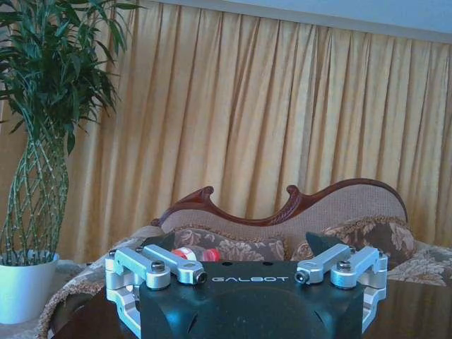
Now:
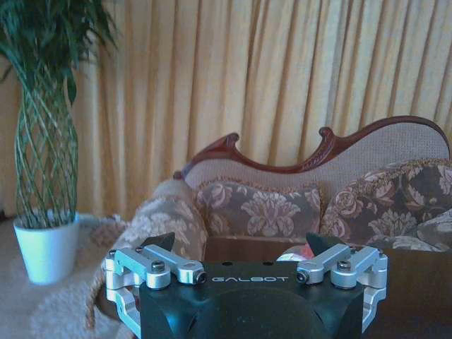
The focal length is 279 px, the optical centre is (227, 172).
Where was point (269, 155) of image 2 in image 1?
[246, 210]
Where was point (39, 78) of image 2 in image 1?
[44, 130]
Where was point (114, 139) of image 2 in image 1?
[104, 188]
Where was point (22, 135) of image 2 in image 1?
[19, 177]
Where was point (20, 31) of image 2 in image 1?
[35, 93]
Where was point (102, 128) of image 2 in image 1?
[94, 178]
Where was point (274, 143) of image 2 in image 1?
[251, 199]
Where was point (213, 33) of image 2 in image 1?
[200, 103]
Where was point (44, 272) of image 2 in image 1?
[13, 310]
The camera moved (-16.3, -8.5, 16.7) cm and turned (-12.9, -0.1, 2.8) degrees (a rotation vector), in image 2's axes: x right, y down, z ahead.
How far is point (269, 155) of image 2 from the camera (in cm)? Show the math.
In image 1: (246, 210)
Lens distortion: small
Without the rotation = (246, 210) rotated by (12.9, 0.1, -2.8) degrees = (247, 146)
Shift in x = 247 - 269 = -22 px
Pixels from centre = 247 - 227 = 20 px
Depth = (focal length * move right - pixels from centre * move ahead) / shift = (279 * (-16.3) - 20 * 16.7) / (-22) = (-4547.7 - 334) / (-22) = -4881.7 / (-22) = 221.9 cm
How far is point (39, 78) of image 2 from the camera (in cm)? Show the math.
In image 1: (44, 130)
Lens distortion: small
Without the rotation = (44, 130) rotated by (12.9, 0.1, -2.8) degrees = (30, 72)
Shift in x = 30 - 39 = -9 px, too small to triangulate
Estimated depth ≈ 138.3 cm
